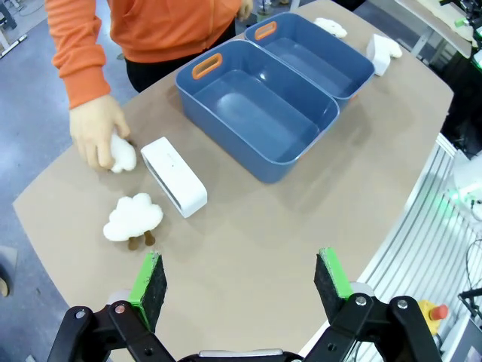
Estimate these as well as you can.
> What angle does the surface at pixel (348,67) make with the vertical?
4°.
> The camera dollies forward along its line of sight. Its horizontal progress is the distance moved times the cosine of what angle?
66°.
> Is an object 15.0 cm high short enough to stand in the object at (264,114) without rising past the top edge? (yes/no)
No.
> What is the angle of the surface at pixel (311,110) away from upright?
4°.
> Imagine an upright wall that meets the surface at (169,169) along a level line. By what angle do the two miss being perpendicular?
0°.
